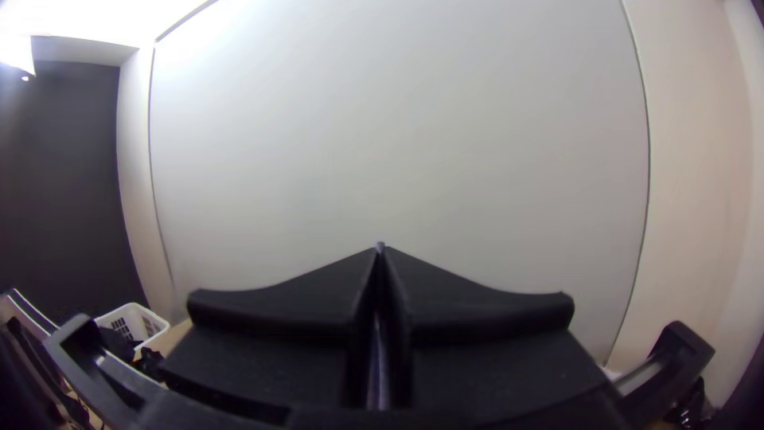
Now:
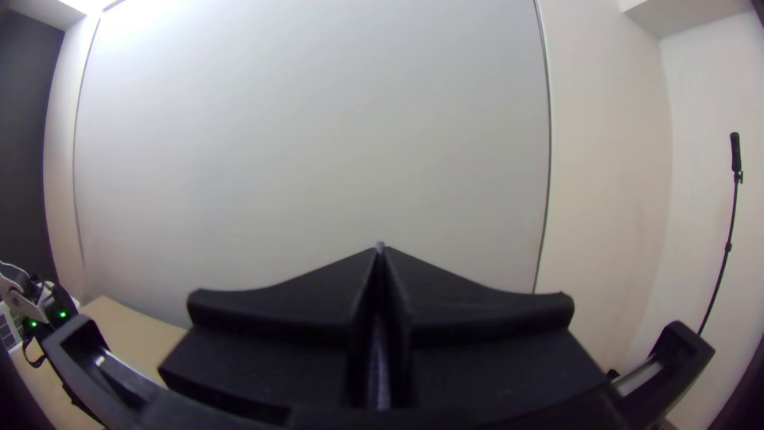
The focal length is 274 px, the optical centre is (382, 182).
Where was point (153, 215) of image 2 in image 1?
[245, 234]
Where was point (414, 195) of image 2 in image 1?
[521, 203]
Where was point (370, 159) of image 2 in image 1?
[475, 168]
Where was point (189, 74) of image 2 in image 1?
[266, 92]
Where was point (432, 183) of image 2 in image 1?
[539, 189]
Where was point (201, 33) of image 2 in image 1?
[271, 48]
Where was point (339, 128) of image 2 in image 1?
[440, 137]
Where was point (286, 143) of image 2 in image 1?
[385, 156]
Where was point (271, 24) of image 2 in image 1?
[347, 30]
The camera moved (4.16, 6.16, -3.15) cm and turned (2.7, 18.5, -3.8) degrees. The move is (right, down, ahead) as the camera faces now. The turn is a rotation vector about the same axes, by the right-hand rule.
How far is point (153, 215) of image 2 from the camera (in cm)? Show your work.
Same point in image 1: (245, 234)
Lens distortion: too large to triangulate
Estimated depth ≈ 64.0 cm
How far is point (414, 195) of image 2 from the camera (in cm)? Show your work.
Same point in image 1: (521, 203)
Lens distortion: too large to triangulate
Estimated depth ≈ 69.7 cm
